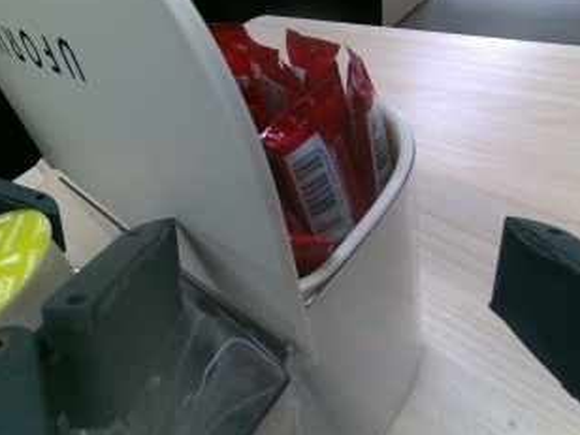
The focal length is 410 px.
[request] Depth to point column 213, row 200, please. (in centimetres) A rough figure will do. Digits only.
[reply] 8
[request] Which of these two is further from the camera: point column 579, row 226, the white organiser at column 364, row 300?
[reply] point column 579, row 226
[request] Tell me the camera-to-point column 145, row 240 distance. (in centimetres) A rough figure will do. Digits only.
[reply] 8
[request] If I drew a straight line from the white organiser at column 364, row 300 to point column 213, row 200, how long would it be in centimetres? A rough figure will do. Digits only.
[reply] 5
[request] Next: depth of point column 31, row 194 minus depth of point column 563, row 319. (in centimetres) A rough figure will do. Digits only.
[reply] 9
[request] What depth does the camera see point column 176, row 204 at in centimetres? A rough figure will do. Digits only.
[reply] 8
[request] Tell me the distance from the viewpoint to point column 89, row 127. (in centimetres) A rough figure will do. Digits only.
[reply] 11
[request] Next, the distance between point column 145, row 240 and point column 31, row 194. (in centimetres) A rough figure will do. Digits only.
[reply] 12
